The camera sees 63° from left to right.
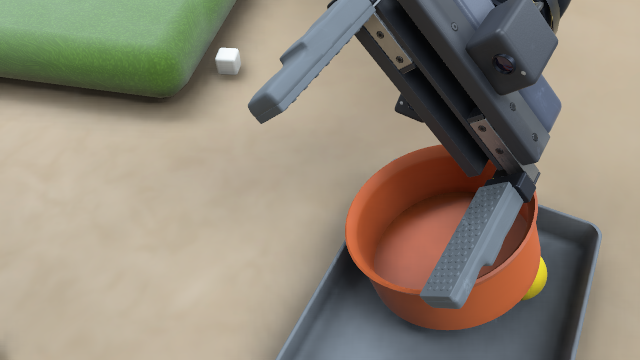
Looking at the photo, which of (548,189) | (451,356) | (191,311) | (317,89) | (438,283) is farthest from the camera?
(317,89)

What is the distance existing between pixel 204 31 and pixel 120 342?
29.6cm

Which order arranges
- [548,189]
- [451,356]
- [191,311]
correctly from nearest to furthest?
[451,356]
[191,311]
[548,189]

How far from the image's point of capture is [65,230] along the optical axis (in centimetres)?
39.8

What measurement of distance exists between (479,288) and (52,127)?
0.39 metres

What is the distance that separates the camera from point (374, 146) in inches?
17.42

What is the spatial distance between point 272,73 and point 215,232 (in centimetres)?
18.9

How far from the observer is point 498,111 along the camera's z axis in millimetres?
255

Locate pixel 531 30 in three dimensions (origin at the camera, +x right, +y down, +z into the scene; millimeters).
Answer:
(98, -69, 242)

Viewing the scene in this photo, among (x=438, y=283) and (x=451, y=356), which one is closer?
(x=438, y=283)

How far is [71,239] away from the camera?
392 mm

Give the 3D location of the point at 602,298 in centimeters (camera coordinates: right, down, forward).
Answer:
(18.7, 7.8, 34.6)

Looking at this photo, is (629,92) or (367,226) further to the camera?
(629,92)

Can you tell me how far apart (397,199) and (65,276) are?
0.24m

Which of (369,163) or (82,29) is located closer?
(369,163)

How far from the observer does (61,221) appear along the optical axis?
15.89 inches

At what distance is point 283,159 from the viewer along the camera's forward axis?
43.7 centimetres

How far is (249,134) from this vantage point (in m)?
0.46

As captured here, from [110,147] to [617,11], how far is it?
0.53m

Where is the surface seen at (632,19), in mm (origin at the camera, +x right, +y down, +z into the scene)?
(326, -168, 546)

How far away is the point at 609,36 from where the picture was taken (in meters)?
0.53

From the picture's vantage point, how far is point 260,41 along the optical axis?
545 mm

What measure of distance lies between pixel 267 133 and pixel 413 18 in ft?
0.77
